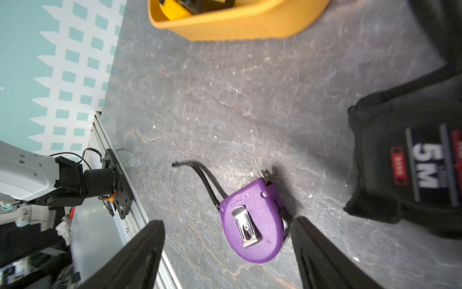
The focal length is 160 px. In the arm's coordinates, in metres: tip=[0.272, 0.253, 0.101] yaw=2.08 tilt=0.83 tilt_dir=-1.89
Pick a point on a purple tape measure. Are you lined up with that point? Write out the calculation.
Purple tape measure: at (252, 225)
Going straight down, the gripper lands at: (272, 205)
Offset right in the image ≈ -0.019 m
Offset up in the image ≈ -0.020 m
Image right, in the arm's axes = (cos(yaw), sin(yaw)) = (cos(2.08), sin(2.08)) = (-0.487, 0.873)
Image up, in the arm's axes = (-sin(yaw), cos(yaw)) = (-0.873, -0.487)
Move = offset right * image right + offset up * image up = -0.019 * (-0.487, 0.873) + (-0.020) * (-0.873, -0.487) = (0.027, -0.007) m
New position = tip + move = (0.272, 0.253) + (0.027, -0.007) = (0.299, 0.246) m
Length of the move = sqrt(0.027^2 + (-0.007)^2) = 0.028 m
Lined up (within 0.02 m)? 0.028 >= 0.02, so no
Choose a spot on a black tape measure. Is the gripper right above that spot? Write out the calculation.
Black tape measure: at (410, 170)
Going straight down, the gripper lands at: (272, 205)
Offset right in the image ≈ 0.086 m
Offset up in the image ≈ 0.035 m
Image right, in the arm's axes = (cos(yaw), sin(yaw)) = (cos(2.08), sin(2.08)) = (-0.487, 0.873)
Image up, in the arm's axes = (-sin(yaw), cos(yaw)) = (-0.873, -0.487)
Move = offset right * image right + offset up * image up = 0.086 * (-0.487, 0.873) + 0.035 * (-0.873, -0.487) = (-0.072, 0.058) m
New position = tip + move = (0.272, 0.253) + (-0.072, 0.058) = (0.200, 0.311) m
Length of the move = sqrt((-0.072)^2 + 0.058^2) = 0.092 m
Lined up (within 0.02 m)? 0.092 >= 0.02, so no
